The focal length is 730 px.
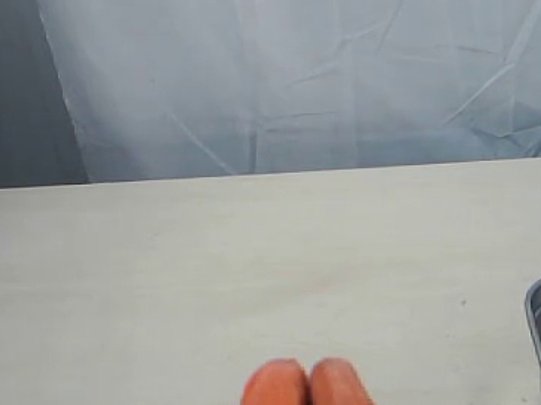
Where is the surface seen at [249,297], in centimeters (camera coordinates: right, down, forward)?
(-1.5, 6.8, 52.3)

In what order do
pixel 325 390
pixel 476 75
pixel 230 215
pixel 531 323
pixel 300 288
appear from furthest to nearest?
pixel 476 75 → pixel 230 215 → pixel 300 288 → pixel 531 323 → pixel 325 390

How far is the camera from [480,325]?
1.518 ft

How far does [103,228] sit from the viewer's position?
25.47 inches

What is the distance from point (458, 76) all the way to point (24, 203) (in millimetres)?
438

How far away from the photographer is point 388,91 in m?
0.736

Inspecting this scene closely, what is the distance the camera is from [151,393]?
0.441m

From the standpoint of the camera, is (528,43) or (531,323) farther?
(528,43)

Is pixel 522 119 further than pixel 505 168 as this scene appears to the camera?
Yes

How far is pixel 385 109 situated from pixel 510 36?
137mm

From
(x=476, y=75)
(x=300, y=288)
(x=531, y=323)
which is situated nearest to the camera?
(x=531, y=323)

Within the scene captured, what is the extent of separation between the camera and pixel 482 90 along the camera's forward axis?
72.4 cm

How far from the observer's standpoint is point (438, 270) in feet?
1.729

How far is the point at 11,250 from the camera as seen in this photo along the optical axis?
0.629 meters

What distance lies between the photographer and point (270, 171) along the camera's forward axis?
79.7 centimetres

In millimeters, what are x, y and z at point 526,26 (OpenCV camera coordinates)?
(242, -166, 691)

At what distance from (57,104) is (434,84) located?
397 millimetres

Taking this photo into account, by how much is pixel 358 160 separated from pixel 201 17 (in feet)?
0.707

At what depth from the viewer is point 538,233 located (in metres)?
0.559

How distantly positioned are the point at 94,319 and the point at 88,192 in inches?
8.89

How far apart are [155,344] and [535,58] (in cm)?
46.0

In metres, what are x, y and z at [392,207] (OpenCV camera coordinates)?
(0.105, 0.004, 0.624)

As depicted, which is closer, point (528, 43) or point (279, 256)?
point (279, 256)
